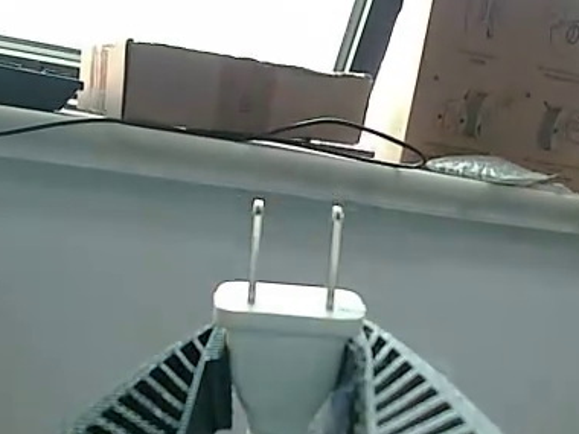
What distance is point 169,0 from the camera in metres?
1.037

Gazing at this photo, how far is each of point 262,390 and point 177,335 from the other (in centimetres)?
34.4

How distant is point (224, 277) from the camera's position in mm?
467

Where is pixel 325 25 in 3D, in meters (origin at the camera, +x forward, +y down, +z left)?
(1.115, -0.308, -0.057)

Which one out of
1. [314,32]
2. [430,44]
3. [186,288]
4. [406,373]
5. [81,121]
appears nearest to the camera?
[406,373]

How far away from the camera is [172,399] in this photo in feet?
0.359

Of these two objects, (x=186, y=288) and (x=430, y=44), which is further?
(x=430, y=44)

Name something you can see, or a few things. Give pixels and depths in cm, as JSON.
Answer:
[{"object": "plug", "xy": [287, 308], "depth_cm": 12.9}]

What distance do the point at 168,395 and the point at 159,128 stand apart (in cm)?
33.0

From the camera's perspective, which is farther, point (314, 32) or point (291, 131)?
point (314, 32)

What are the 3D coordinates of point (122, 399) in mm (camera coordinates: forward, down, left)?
(110, 29, 27)

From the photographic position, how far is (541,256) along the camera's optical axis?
55.1 centimetres

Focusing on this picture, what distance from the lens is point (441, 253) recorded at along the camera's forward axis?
1.709 feet

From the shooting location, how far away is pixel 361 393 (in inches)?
4.23

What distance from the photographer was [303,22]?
1.104 metres

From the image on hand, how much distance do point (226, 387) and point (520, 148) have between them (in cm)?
50.5

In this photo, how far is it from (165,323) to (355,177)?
0.161 metres

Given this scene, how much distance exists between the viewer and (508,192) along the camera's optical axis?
50.2cm
